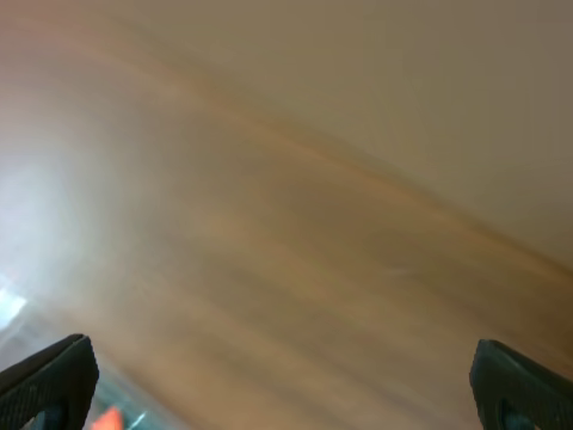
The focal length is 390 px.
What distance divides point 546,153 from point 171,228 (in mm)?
372

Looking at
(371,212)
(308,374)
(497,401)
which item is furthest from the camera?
(371,212)

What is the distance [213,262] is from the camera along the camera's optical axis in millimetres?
400

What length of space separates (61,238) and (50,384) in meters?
0.353

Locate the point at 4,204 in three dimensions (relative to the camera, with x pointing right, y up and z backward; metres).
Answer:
(-0.286, 0.010, -0.385)

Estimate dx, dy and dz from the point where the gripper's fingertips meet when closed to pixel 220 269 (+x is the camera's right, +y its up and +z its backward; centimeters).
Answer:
(-6.7, -2.1, -30.2)

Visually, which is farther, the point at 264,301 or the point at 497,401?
the point at 264,301

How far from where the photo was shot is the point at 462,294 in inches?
17.15

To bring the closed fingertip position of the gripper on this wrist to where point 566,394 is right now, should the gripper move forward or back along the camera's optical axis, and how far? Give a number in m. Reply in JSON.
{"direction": "back", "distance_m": 0.029}

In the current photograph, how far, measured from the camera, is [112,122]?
1.469 feet

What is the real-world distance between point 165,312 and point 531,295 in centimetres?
41.0

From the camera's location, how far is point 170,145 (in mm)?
449

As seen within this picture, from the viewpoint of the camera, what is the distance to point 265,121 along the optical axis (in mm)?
486

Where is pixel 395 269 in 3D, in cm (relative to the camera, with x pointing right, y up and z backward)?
(12.2, -6.1, -43.3)

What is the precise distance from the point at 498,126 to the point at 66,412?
0.386m

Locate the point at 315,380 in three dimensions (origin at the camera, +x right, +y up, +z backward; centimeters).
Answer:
(2.8, -15.8, -36.9)

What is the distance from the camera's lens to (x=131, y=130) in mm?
448

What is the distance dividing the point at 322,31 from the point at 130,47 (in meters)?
0.268

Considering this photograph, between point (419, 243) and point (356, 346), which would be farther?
point (419, 243)

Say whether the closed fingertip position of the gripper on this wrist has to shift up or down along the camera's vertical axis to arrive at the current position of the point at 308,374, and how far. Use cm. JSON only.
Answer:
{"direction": "down", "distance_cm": 11.8}

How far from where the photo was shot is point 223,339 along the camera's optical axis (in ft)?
1.211

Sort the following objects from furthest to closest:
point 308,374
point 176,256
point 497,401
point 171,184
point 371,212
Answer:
point 371,212
point 171,184
point 176,256
point 308,374
point 497,401

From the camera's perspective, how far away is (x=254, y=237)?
16.52 inches

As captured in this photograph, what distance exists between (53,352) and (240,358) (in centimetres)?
30.6

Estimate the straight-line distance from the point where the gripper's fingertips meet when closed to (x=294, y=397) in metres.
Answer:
0.297

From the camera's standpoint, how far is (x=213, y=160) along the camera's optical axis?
17.73 inches
